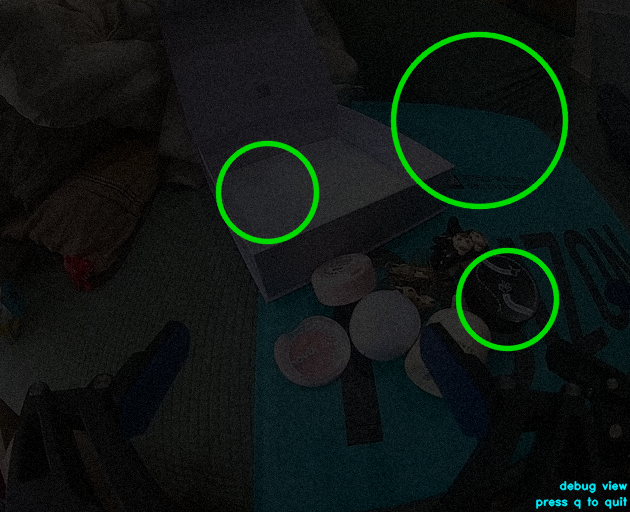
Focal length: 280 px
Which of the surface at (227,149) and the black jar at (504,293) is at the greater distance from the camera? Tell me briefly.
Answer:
I'd go with the surface at (227,149).
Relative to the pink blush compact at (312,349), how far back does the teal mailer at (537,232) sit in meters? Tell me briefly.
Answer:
Close to 0.079 meters.
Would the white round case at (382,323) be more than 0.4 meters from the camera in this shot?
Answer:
no
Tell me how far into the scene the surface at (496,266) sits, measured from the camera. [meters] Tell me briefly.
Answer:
The surface at (496,266) sits about 0.181 meters away.
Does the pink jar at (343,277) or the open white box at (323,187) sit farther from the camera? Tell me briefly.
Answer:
Looks like the open white box.
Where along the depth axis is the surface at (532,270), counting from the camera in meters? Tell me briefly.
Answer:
About 0.236 meters from the camera.
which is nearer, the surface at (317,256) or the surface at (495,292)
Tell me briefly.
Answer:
It's the surface at (495,292).
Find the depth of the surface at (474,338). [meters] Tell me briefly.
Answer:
Maybe 0.147 meters.
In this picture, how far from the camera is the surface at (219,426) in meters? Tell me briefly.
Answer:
0.165 meters or so.
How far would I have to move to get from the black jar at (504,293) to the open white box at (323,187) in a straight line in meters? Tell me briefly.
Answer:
approx 0.232 meters
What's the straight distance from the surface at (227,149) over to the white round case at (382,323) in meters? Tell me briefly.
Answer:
Straight line: 0.294 meters.
